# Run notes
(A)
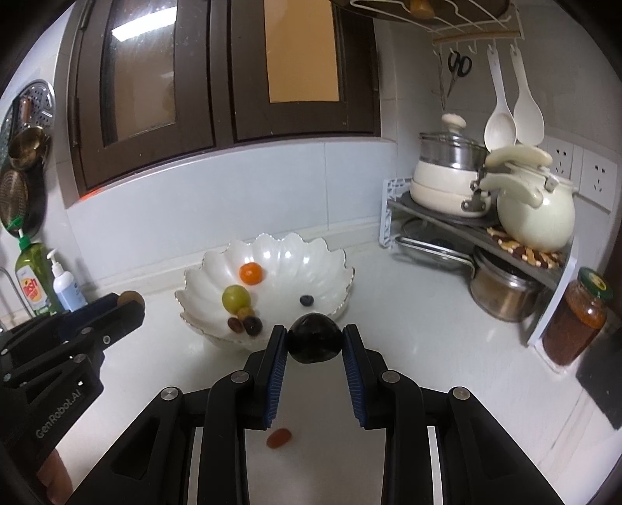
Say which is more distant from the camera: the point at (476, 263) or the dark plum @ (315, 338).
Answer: point at (476, 263)
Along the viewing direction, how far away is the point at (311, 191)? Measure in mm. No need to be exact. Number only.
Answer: 491
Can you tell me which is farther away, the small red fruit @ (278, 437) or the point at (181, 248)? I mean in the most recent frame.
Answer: point at (181, 248)
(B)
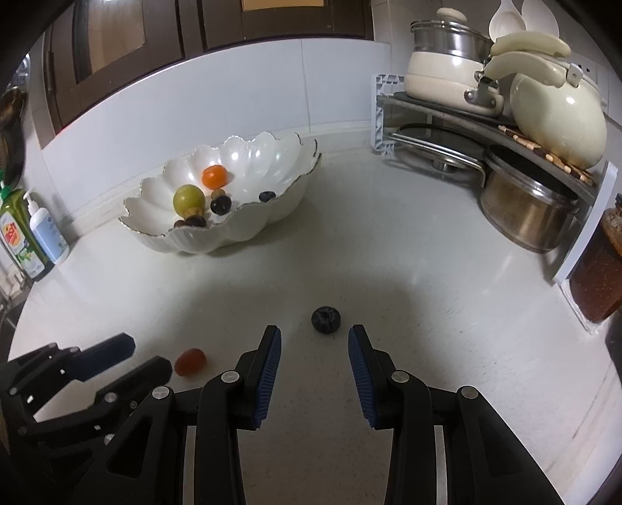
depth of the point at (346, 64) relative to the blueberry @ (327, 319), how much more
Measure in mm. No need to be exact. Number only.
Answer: 154
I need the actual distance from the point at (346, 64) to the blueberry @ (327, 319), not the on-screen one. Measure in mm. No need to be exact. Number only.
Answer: 458
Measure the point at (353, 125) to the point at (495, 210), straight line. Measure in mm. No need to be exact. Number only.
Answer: 328
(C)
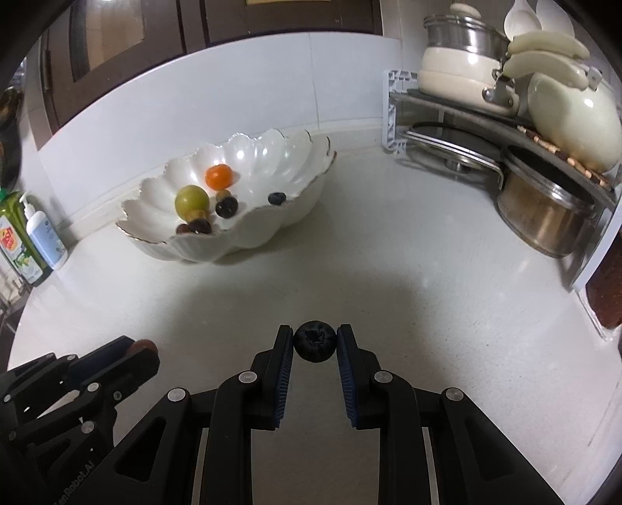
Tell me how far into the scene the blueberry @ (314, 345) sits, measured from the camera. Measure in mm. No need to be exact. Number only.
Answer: 114
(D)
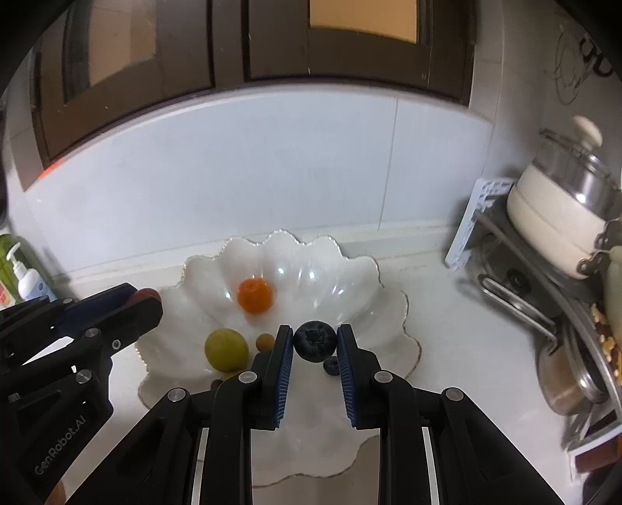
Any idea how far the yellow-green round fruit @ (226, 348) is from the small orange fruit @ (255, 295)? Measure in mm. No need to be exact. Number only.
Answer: 82
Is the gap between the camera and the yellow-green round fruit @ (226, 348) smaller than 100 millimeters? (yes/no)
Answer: no
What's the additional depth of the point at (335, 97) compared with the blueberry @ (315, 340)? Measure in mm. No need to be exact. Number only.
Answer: 98
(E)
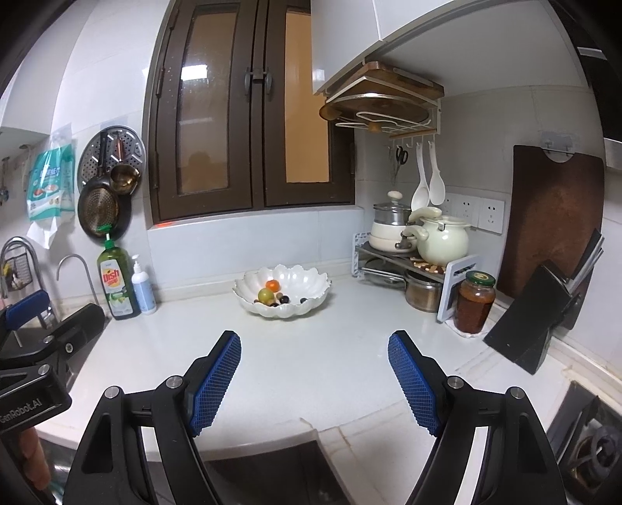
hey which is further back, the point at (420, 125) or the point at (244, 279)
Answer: point at (244, 279)
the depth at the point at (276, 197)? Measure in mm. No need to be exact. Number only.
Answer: 825
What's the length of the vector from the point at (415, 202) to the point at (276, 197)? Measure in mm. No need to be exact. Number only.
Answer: 472
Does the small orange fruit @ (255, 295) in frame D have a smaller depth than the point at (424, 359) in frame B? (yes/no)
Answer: no
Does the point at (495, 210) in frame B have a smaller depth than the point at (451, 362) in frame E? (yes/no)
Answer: yes
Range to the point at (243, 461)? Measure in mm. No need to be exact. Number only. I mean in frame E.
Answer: 283
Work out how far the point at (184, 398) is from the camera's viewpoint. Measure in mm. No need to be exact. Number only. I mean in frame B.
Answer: 67
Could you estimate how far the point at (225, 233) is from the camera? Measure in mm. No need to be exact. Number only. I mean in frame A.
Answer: 472
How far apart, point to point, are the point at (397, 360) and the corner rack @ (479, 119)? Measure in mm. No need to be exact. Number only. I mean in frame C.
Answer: 288
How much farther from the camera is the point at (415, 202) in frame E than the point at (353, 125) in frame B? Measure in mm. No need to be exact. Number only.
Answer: 246
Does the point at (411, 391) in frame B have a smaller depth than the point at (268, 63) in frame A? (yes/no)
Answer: yes
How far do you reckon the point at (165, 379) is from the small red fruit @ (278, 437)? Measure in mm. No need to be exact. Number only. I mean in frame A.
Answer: 191
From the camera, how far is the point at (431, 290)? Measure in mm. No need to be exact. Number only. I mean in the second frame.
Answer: 204
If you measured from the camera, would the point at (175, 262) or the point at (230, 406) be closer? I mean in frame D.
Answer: point at (230, 406)
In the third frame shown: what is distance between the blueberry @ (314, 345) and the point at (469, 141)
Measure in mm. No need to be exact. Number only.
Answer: 498
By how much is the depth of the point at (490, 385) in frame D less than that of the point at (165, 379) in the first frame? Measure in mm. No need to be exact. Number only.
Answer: 52
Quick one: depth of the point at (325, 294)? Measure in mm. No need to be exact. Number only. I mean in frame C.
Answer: 203
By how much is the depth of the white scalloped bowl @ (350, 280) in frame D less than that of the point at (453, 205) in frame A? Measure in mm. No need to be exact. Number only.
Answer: 70
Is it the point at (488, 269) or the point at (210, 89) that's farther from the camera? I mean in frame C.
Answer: point at (210, 89)
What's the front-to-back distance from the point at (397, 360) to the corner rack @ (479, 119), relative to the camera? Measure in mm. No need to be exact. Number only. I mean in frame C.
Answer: 42
